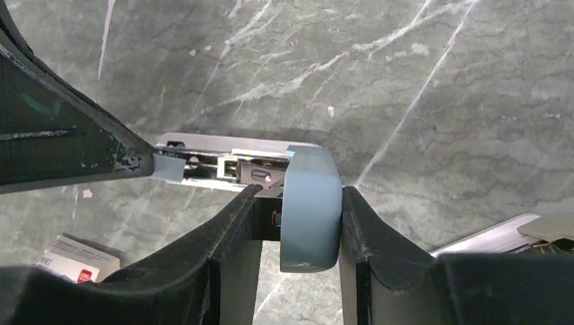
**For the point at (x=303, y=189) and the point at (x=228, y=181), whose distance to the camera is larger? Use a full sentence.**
Of the point at (x=303, y=189) and the point at (x=228, y=181), the more remote from the camera is the point at (x=228, y=181).

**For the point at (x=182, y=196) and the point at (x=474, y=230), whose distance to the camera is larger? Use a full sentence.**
Of the point at (x=182, y=196) and the point at (x=474, y=230), the more remote from the camera is the point at (x=182, y=196).

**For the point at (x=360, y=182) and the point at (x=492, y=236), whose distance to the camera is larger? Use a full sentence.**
Of the point at (x=360, y=182) and the point at (x=492, y=236), the more remote from the camera is the point at (x=360, y=182).

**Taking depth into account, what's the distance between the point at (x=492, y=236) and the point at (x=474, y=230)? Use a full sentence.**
Measured point to point, the point at (x=492, y=236) and the point at (x=474, y=230) are 16 mm apart.

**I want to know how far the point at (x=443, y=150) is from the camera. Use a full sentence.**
The distance from the camera to the point at (x=443, y=150) is 205 mm.

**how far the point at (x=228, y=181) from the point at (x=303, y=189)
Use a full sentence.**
The point at (x=228, y=181) and the point at (x=303, y=189) sit about 106 mm from each other.

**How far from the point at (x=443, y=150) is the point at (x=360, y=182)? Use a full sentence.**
The distance from the point at (x=360, y=182) to the point at (x=443, y=150) is 45 mm.

